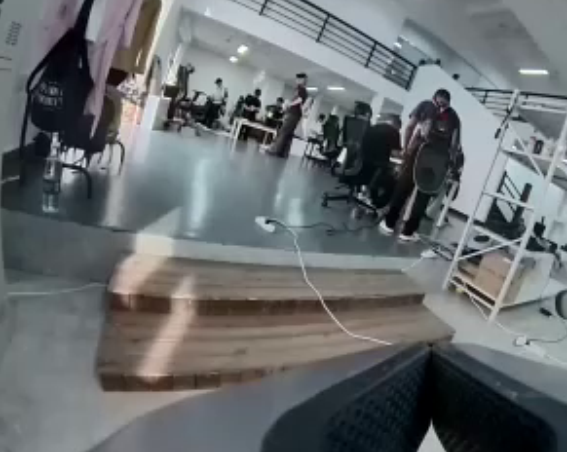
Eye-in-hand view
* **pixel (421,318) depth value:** 1.70 m
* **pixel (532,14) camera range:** 1.55 m
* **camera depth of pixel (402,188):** 2.65 m
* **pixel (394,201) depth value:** 2.71 m
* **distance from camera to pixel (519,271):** 1.80 m
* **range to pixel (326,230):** 2.33 m
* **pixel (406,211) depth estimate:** 2.65 m
